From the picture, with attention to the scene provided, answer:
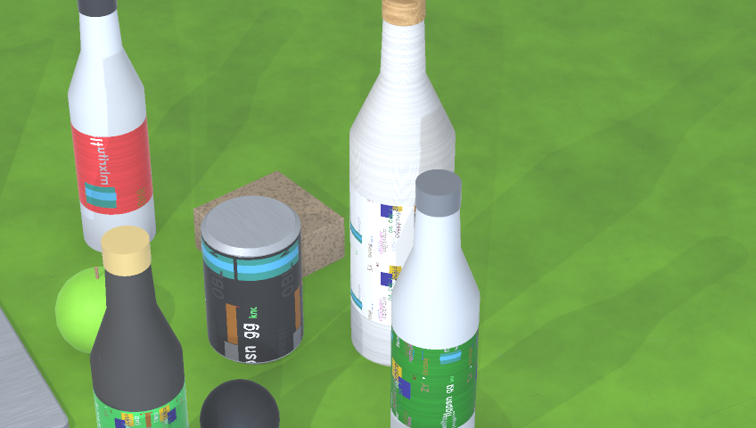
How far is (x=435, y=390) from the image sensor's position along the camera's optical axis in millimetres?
1278

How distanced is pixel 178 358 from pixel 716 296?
0.486 meters

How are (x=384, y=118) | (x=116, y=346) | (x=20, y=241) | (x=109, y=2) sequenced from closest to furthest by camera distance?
(x=116, y=346) < (x=384, y=118) < (x=109, y=2) < (x=20, y=241)

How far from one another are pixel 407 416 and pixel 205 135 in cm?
46.3

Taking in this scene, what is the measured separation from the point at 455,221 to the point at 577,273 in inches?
12.44

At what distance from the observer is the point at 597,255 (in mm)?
1531

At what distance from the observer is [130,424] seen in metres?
1.212

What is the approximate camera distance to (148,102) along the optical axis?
1717 mm

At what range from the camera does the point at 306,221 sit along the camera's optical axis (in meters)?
1.500

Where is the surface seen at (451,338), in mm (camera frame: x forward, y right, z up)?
(1253, 49, -83)

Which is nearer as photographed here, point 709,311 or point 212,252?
point 212,252

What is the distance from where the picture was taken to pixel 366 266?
1.373 m

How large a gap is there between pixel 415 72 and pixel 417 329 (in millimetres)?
180

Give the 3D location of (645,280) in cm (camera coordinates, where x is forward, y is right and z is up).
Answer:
(150.5, 21.5, -5.3)

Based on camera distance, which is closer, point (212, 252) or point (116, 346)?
point (116, 346)

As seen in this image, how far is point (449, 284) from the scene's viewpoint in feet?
4.059

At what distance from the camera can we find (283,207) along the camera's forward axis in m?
1.397
